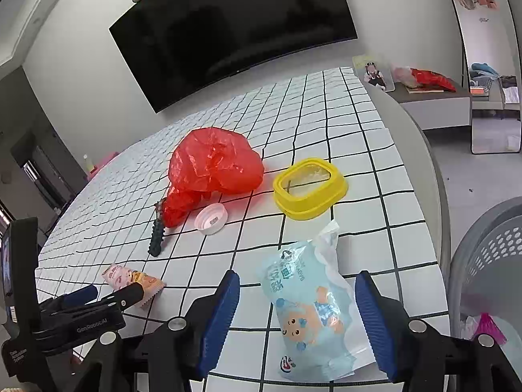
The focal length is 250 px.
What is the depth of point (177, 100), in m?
1.37
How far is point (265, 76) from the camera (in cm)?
129.3
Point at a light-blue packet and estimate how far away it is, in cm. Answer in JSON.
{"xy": [315, 307], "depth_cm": 12.8}
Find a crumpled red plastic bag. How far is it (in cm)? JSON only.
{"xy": [214, 165], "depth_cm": 23.4}
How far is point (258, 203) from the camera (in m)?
0.27
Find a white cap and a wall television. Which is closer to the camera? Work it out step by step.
White cap: at (211, 218), depth: about 27.1 cm
Wall television: at (235, 27), depth: about 102.2 cm
Compare the depths: 27.1 < 102.2
Closer: white cap
